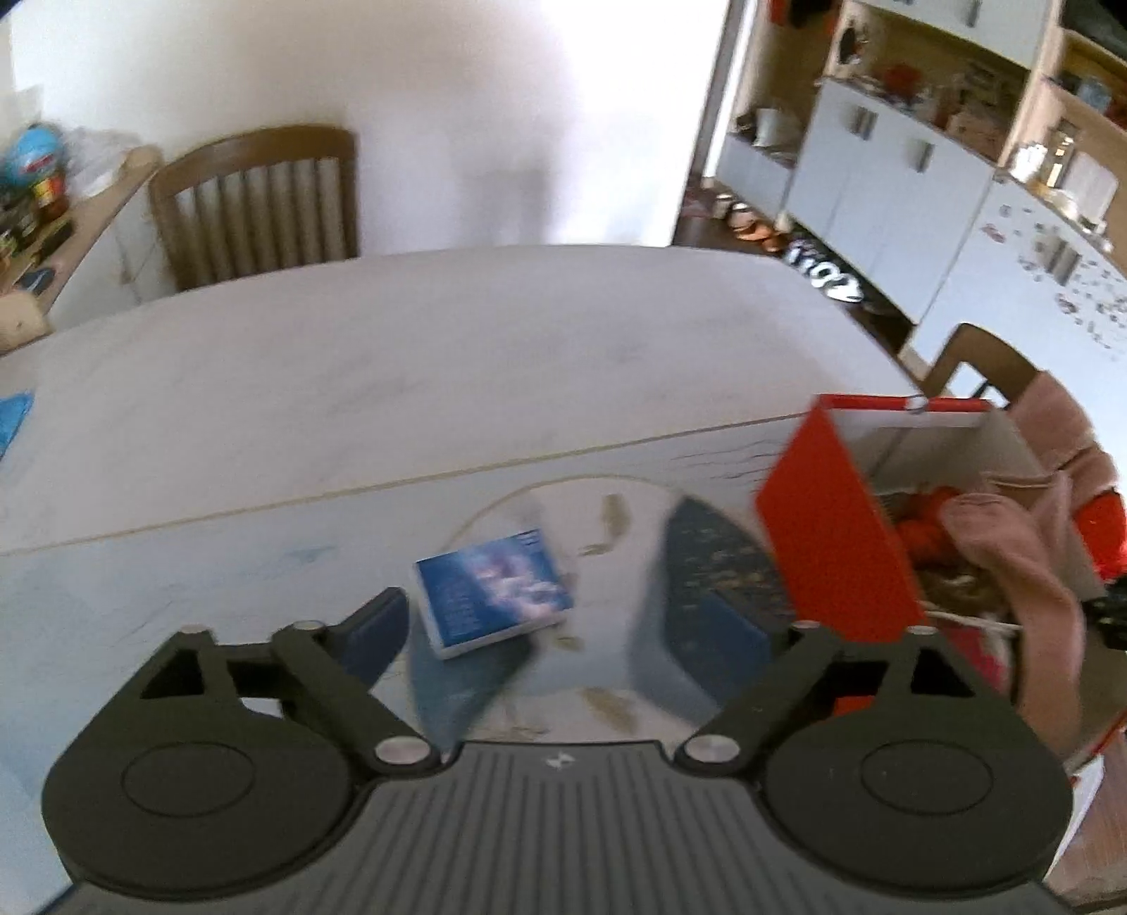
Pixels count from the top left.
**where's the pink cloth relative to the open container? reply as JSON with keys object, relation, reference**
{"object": "pink cloth", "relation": "partly in", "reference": "open red box"}

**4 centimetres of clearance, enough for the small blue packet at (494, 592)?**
no

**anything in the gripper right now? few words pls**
Nothing, jaws are open and empty

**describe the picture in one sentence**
An open dark gripper faces a pale table with a small blue and white box and an open red box of cloth and other items on it, with a wooden chair, white cabinets and shoes in the background.

